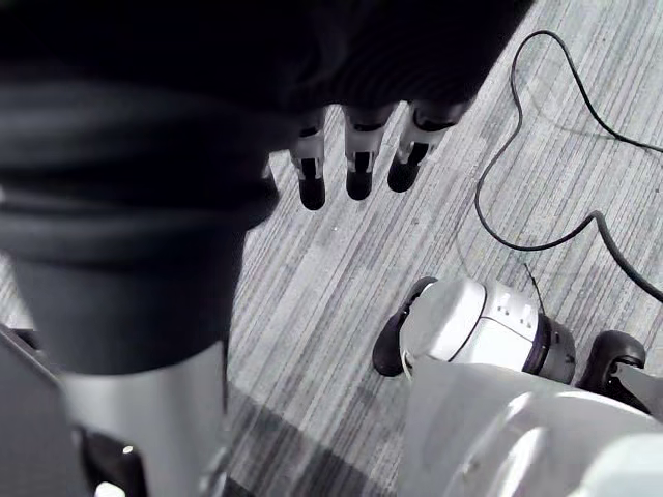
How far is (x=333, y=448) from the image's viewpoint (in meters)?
0.58

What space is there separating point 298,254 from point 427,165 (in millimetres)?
312

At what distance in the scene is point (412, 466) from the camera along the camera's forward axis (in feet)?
0.50

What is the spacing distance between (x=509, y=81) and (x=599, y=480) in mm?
750

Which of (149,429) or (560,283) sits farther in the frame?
(560,283)

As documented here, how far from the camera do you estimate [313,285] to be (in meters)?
0.63

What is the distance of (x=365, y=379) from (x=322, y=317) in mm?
139

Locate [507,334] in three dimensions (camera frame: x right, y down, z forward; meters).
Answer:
(0.130, 0.053, 0.222)

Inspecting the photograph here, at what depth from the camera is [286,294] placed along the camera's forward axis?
25.04 inches

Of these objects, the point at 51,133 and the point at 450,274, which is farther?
the point at 450,274

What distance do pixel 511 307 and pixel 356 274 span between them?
39.6cm

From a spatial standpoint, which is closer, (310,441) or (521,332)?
(521,332)

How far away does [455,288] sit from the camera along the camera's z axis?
0.818 feet

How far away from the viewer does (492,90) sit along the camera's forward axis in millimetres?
624

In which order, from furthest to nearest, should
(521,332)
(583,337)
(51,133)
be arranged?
(583,337)
(521,332)
(51,133)

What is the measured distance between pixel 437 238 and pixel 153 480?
0.60 meters

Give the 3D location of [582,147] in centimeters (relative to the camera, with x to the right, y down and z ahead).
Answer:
(48.2, -20.9, 58.1)

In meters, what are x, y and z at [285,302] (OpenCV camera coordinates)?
(-0.074, 0.086, 0.634)

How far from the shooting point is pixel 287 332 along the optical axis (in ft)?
2.05

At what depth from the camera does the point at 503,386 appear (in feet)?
0.44

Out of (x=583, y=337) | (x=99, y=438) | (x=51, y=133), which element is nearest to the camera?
(x=51, y=133)

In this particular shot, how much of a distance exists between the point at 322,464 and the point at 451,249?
0.47 m

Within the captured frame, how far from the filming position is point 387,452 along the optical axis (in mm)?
562
